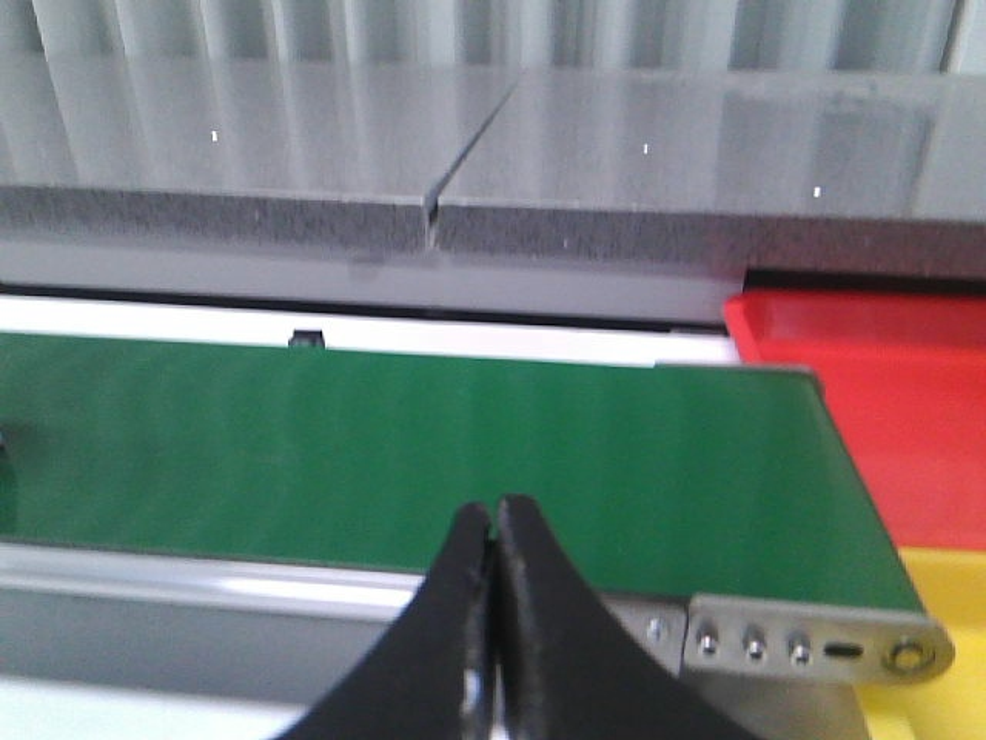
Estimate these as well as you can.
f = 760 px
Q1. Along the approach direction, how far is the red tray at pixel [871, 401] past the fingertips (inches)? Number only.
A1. 13.3

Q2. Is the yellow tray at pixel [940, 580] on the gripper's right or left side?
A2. right

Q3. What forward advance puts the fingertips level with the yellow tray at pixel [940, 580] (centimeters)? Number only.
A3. 16.7

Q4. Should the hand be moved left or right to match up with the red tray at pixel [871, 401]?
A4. right

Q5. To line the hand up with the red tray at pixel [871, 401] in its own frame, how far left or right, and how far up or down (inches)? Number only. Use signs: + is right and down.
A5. 9.2, 4.9

